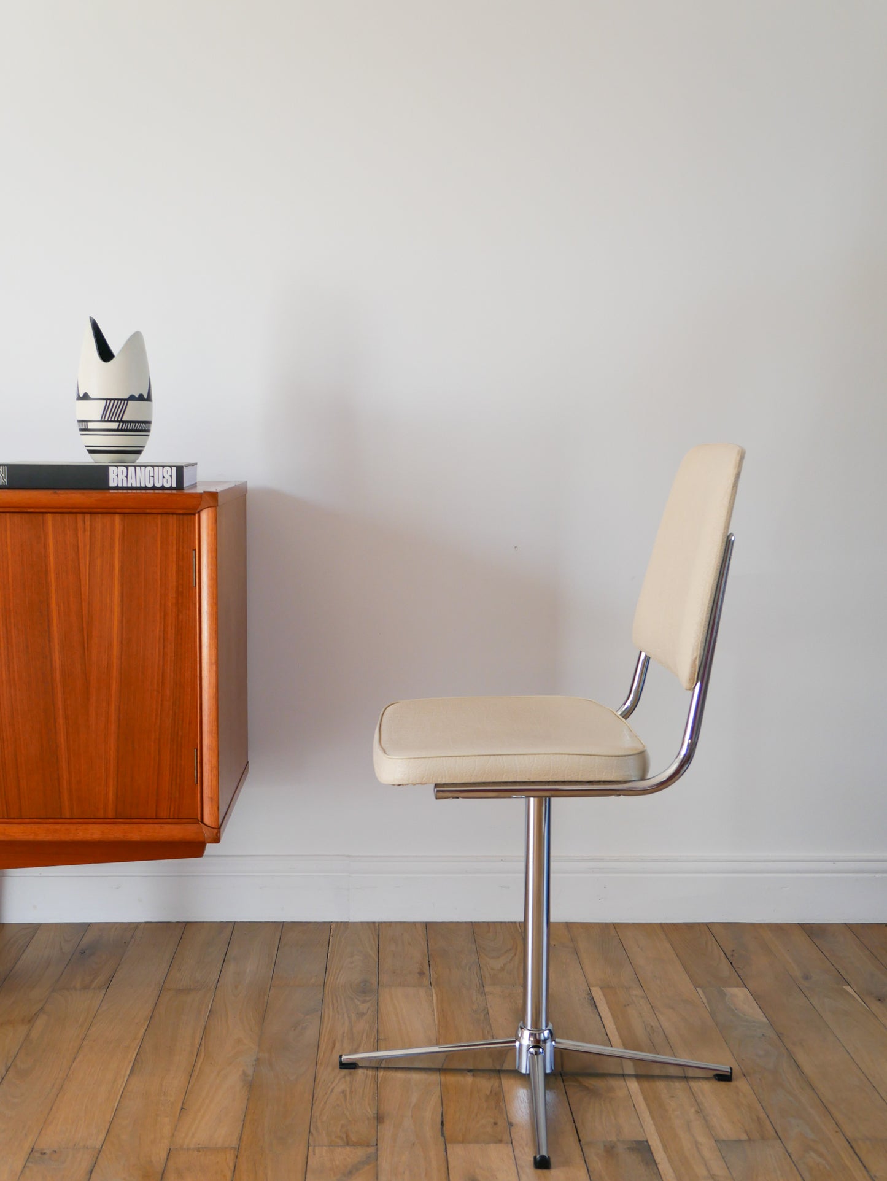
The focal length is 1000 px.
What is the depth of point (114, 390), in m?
1.81
